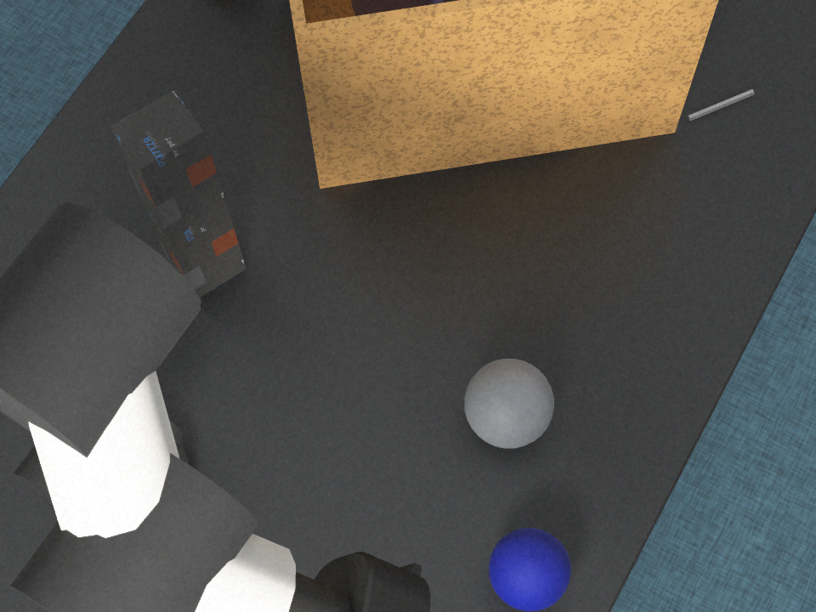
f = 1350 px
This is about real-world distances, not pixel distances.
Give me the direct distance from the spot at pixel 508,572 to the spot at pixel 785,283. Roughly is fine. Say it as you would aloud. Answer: ninety-seven centimetres
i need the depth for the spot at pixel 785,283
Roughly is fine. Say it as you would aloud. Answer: one hundred seventy-eight centimetres
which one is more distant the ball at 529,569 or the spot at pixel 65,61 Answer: the spot at pixel 65,61
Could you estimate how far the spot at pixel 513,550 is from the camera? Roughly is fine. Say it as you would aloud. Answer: ninety-four centimetres
